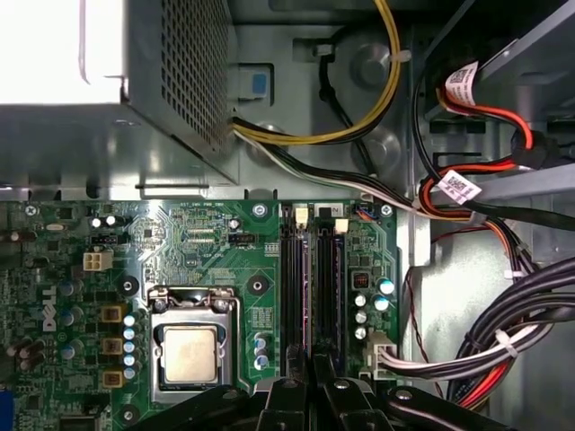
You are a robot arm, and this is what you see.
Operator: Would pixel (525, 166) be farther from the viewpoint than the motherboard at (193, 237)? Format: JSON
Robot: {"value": false}
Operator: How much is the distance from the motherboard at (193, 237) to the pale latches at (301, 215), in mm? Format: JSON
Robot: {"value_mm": 64}
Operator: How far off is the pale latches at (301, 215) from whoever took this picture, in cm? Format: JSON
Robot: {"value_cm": 19.3}
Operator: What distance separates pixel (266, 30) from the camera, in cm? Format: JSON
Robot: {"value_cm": 21.6}
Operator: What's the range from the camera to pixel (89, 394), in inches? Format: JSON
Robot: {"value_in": 8.0}
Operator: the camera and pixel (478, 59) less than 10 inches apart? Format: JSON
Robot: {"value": true}
